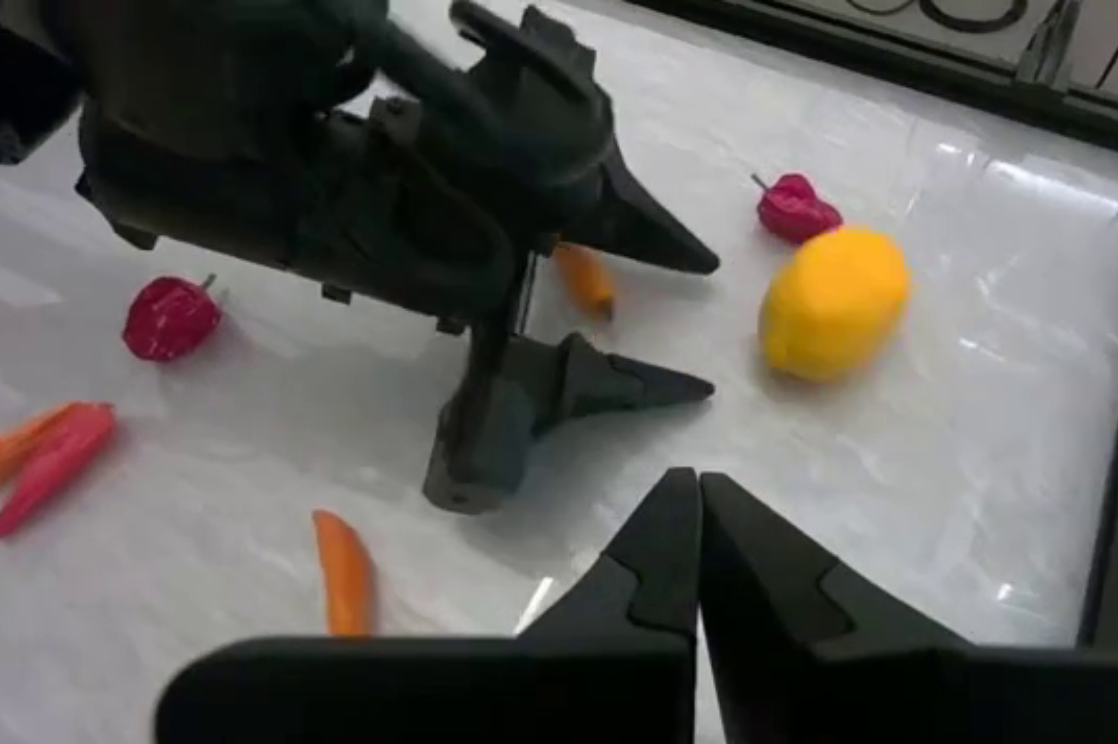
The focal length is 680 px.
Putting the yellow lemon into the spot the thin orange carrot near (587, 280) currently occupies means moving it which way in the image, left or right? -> left
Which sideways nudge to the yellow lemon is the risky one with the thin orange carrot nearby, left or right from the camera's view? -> left
